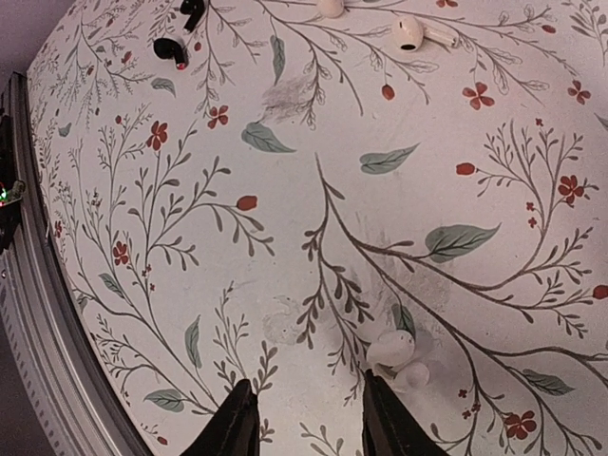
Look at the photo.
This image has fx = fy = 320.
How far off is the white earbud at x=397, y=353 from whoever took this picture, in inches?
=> 4.4in
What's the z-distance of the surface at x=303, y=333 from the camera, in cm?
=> 13.7cm
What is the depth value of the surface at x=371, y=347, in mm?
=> 119mm
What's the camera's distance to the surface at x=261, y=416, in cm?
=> 13.8cm
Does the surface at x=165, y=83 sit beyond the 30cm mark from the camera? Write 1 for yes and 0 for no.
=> 0
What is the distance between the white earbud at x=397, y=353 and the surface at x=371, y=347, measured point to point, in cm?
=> 1.1cm
